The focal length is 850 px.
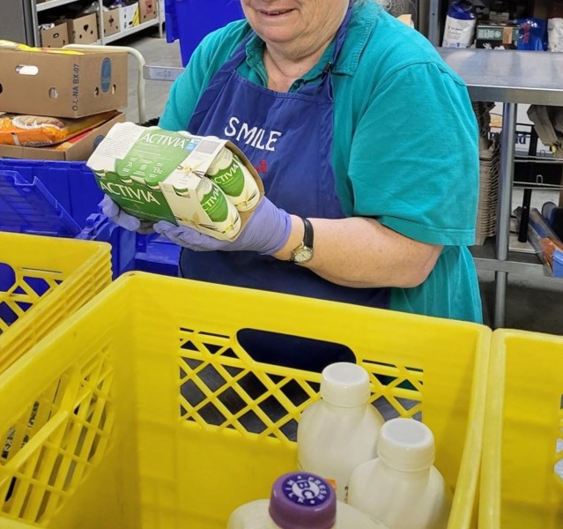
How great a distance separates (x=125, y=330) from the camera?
1045mm

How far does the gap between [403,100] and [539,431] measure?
2.29 feet

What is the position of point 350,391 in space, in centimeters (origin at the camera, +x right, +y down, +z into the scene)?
(7, 13, 89)

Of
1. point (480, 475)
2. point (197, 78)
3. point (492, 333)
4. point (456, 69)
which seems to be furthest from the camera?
point (456, 69)

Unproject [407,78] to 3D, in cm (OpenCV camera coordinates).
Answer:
(21, -32, 145)

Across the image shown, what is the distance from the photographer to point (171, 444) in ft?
3.57

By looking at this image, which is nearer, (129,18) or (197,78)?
(197,78)

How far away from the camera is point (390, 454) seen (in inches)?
31.9

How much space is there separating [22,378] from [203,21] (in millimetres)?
2695

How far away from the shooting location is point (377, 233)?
1.43 m

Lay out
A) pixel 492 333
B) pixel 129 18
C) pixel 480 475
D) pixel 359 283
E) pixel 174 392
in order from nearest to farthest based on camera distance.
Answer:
pixel 480 475 → pixel 492 333 → pixel 174 392 → pixel 359 283 → pixel 129 18

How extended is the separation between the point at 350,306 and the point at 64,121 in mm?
2568

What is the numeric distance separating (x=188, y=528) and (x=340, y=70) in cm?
85

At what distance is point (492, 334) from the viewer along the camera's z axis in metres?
0.90

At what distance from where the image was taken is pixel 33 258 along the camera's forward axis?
1.21 meters

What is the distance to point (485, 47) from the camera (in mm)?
4627

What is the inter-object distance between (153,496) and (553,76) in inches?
93.3

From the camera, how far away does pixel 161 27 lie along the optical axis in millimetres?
9075

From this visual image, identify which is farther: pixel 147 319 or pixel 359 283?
pixel 359 283

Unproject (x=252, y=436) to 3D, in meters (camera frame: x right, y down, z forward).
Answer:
(-0.04, 0.21, 1.05)

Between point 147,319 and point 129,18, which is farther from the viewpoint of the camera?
point 129,18

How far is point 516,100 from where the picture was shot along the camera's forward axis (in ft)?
9.10

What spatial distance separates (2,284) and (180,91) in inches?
30.1
